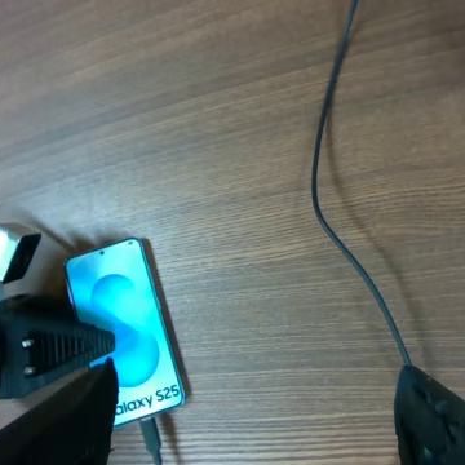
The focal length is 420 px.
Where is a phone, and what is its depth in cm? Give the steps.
Pixel: (111, 289)
Endpoints: (100, 249), (147, 414)
Size in pixels = sqrt((147 - 100)^2 + (414 - 249)^2) = 172 px
True size: about 14.1 cm
Depth = focal length * true size / size in pixels = 420 * 14.1 / 172 = 34.4 cm
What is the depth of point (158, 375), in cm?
33.4
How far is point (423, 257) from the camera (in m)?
0.295
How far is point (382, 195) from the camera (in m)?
0.308
